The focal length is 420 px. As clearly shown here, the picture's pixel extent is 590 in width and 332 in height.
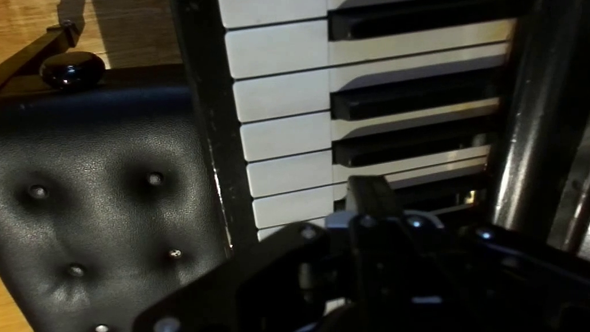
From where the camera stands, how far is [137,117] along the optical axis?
496 mm

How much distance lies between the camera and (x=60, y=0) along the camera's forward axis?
2.758 ft

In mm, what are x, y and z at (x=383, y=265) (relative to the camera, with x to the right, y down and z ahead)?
(21, 23, 99)

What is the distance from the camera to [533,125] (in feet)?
0.73

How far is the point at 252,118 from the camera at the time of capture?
0.702ft

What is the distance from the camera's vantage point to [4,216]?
1.750ft

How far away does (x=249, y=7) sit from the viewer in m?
0.18

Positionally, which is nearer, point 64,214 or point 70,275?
point 64,214

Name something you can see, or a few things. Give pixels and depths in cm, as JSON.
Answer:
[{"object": "black keys", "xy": [418, 94], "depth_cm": 21.6}, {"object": "white keys", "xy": [285, 94], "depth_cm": 21.0}, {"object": "fallboard", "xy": [537, 123], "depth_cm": 22.0}]

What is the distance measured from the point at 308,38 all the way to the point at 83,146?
405 mm

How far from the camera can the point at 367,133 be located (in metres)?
0.23

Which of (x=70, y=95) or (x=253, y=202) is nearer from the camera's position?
(x=253, y=202)

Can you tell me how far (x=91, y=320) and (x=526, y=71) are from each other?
69.2 cm

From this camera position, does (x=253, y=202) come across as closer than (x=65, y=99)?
Yes

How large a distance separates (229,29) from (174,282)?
543mm

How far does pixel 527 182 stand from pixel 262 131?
15.1 centimetres

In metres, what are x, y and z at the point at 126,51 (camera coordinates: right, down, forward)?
(-0.370, -0.251, 0.914)

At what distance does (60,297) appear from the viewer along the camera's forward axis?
24.58 inches
